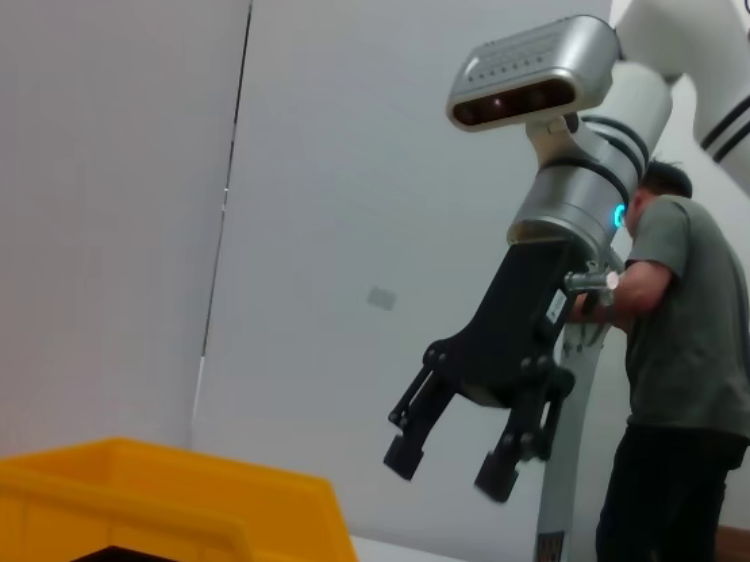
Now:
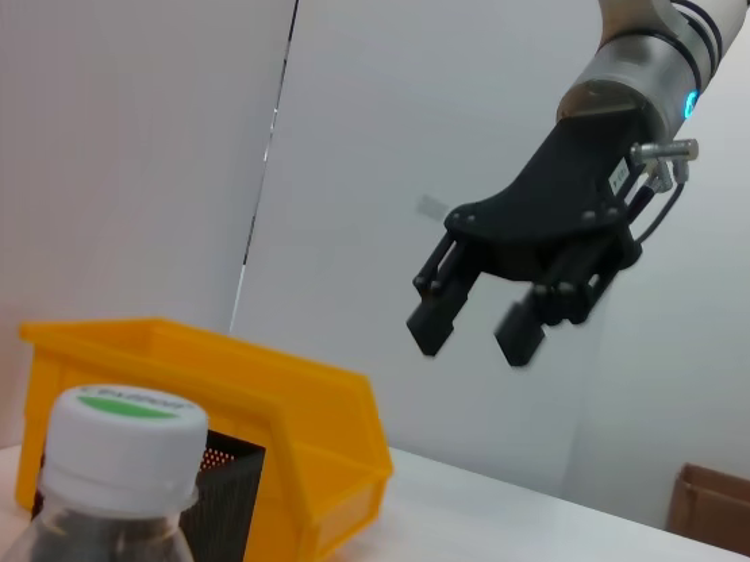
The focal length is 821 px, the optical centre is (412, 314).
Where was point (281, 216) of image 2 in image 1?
[235, 317]
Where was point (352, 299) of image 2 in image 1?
[310, 392]
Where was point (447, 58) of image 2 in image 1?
[384, 157]
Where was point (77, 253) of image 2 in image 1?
[34, 380]
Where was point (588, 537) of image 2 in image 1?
out of view
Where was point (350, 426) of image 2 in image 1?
[315, 531]
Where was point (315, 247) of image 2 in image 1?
[270, 345]
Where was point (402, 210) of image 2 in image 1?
[352, 302]
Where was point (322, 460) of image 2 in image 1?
out of view
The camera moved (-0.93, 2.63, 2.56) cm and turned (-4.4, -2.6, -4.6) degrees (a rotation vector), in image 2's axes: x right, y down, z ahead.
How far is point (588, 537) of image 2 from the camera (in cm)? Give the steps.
Match in image 1: out of view, so can't triangulate
Estimated depth ≈ 72.7 cm
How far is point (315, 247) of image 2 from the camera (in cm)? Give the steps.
Match in image 1: (270, 345)
Lens distortion: small
With the camera's turn undone = (270, 345) rotated by (4.4, 2.6, 4.6) degrees = (309, 272)
Disparity in y = 272 - 247 = 25 px
Pixels from centre = 272 - 314 = -42 px
Depth = (focal length * move down - pixels from centre * move ahead) / disparity = (821 * 2.63 - (-42) * 2.56) / 25 = (2159.23 - (-107.52)) / 25 = 2266.75 / 25 = 90.7 cm
